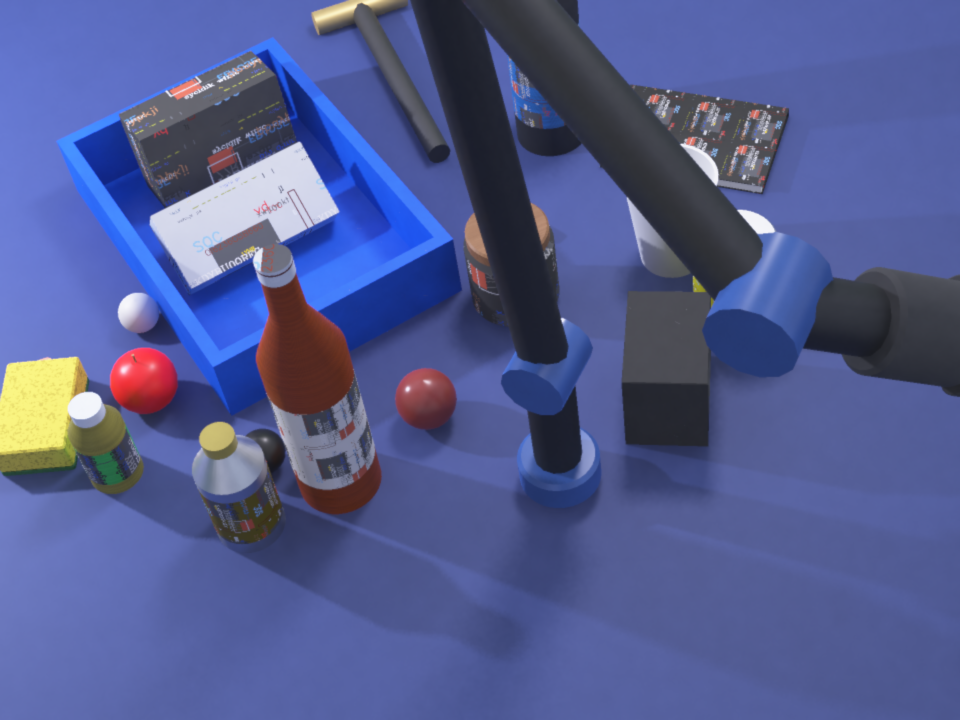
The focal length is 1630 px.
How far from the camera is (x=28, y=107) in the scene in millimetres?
1868

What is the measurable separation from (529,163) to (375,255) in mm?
199

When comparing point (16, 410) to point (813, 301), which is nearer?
point (813, 301)

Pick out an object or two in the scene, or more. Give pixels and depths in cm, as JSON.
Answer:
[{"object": "bottle", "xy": [103, 444], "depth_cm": 145.4}]

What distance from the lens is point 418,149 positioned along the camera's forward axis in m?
1.754

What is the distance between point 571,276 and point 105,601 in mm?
545

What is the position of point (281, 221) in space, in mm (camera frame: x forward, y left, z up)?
(1646, 200, 140)

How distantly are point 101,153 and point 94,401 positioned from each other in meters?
0.393

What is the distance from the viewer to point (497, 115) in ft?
3.705

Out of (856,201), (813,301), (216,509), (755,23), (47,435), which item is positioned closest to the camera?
(813,301)

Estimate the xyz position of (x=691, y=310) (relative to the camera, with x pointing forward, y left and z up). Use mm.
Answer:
(1451, -188, 44)

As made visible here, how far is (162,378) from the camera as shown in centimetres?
153.1

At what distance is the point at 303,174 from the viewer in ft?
5.438

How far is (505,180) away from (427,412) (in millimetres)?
363

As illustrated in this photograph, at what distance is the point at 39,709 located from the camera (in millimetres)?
1376

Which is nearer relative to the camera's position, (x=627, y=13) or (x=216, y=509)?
(x=216, y=509)

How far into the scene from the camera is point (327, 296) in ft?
5.030

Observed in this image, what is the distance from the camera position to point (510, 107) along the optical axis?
1.780 m
